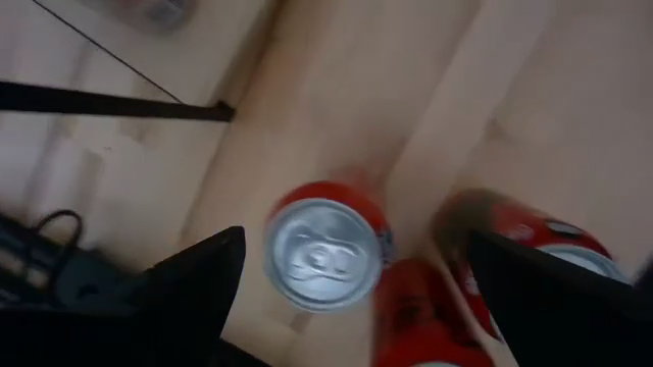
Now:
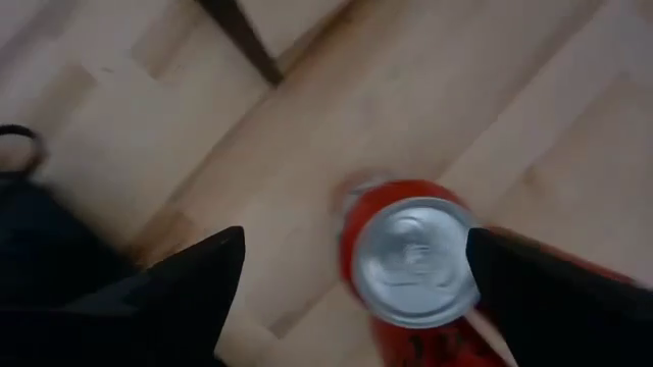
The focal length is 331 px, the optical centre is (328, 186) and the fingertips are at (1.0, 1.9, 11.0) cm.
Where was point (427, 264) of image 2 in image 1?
[327, 257]
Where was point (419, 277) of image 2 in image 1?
[321, 271]
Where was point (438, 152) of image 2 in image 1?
[395, 127]
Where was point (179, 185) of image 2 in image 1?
[184, 220]
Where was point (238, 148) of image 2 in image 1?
[219, 180]
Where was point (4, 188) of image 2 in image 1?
[63, 258]
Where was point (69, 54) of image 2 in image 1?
[80, 146]
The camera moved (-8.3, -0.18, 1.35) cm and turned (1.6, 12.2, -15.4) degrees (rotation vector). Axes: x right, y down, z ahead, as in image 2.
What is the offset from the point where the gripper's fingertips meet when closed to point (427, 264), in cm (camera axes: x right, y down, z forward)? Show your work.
In image 1: (327, 257)
Lens distortion: small
Corrected for the turn = (327, 257) rotated by (-1.6, -12.2, 15.4) degrees = (235, 256)
Shift in x = 235 − 427 = -192 px
Pixels from centre = 235 − 328 = -93 px
Depth = (focal length × move right − pixels from centre × move ahead) / shift = (331 × (-8.3) − (-93) × 1.35) / (-192) = (-2747.3 − (-125.55)) / (-192) = -2621.75 / (-192) = 13.7 cm
Right of the camera = (x − centre x) × depth / focal length = (427 − 328) × 13.7 / 331 = 4.1 cm
Down from the camera = (y − centre y) × depth / focal length = (264 − 186) × 13.7 / 331 = 3.2 cm
From the fingertips = (right, down, depth) − fingertips = (4.1, 3.2, 13.7) − (1.0, 1.9, 11.0) = (3.1, 1.3, 2.7) cm
Is that point where the fingertips would close? no
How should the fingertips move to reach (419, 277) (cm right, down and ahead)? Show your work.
In image 1: (321, 271)
Lens distortion: small
Corrected for the turn = (321, 271) rotated by (-1.6, -12.2, 15.4) degrees = (225, 269)
Shift in x = 225 − 419 = -194 px
Pixels from centre = 225 − 328 = -103 px
Depth = (focal length × move right − pixels from centre × move ahead) / shift = (331 × (-8.3) − (-103) × 1.35) / (-194) = (-2747.3 − (-139.05)) / (-194) = -2608.25 / (-194) = 13.4 cm
Right of the camera = (x − centre x) × depth / focal length = (419 − 328) × 13.4 / 331 = 3.7 cm
Down from the camera = (y − centre y) × depth / focal length = (277 − 186) × 13.4 / 331 = 3.7 cm
From the fingertips = (right, down, depth) − fingertips = (3.7, 3.7, 13.4) − (1.0, 1.9, 11.0) = (2.7, 1.8, 2.4) cm
Is that point where the fingertips would close? no
